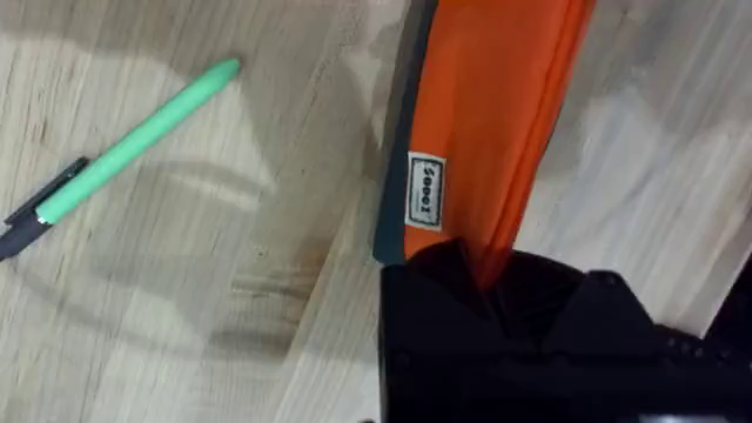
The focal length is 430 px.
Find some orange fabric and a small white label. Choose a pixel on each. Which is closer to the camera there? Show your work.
Orange fabric: at (502, 41), depth ~ 16.9 cm
Small white label: at (424, 201), depth ~ 20.6 cm
Compare the depths: 16.9 < 20.6
Closer: orange fabric
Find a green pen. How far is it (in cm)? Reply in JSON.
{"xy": [85, 176], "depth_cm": 19.5}
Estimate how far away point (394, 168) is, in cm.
24.3
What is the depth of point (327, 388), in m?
0.276
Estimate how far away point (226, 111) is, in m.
0.212
